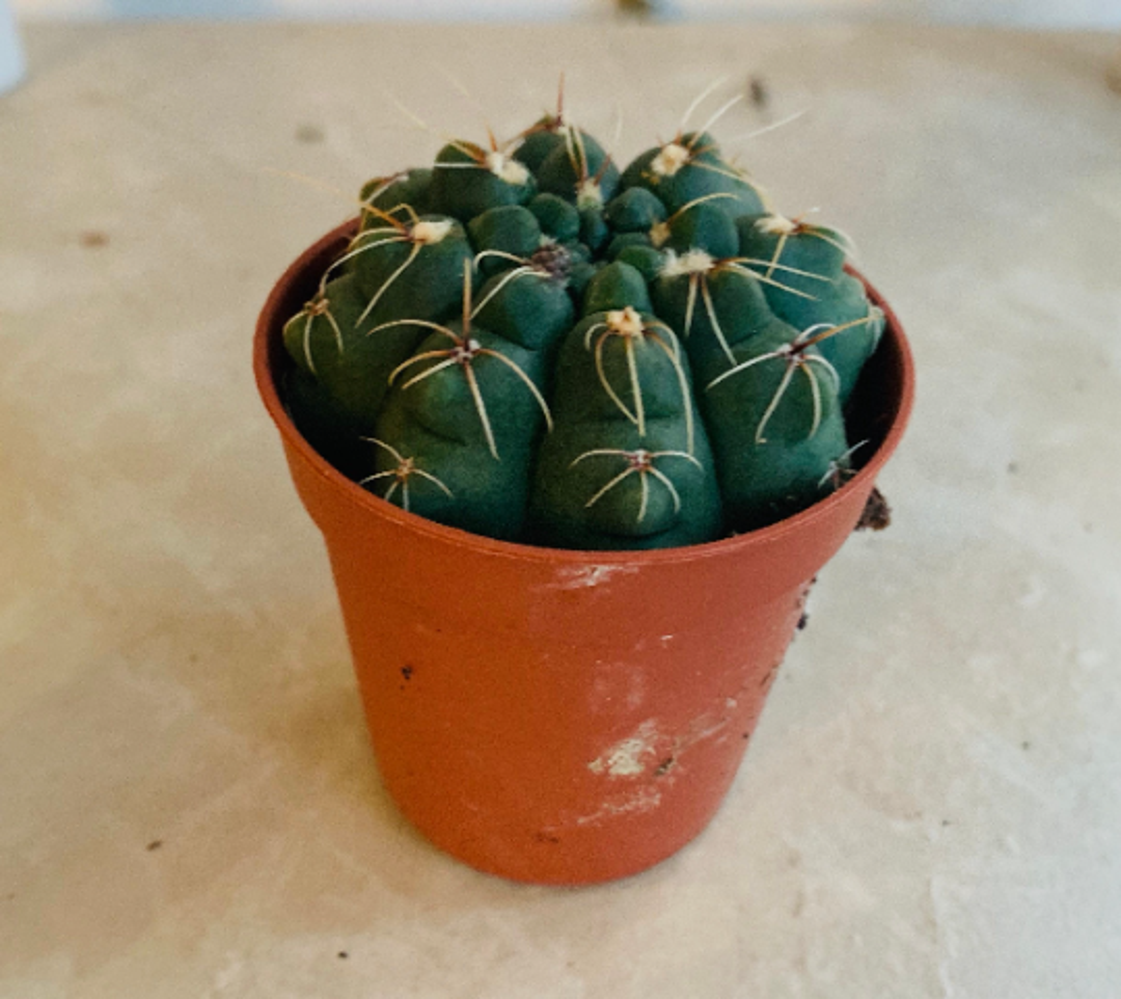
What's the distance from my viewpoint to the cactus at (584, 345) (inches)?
6 in.
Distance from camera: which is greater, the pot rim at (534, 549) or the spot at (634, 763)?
The spot at (634, 763).
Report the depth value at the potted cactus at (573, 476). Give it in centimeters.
14 cm.
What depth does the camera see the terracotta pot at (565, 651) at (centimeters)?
15 cm.
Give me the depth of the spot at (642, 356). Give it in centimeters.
14 cm.
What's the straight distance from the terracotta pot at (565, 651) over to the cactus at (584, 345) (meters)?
0.03 m.
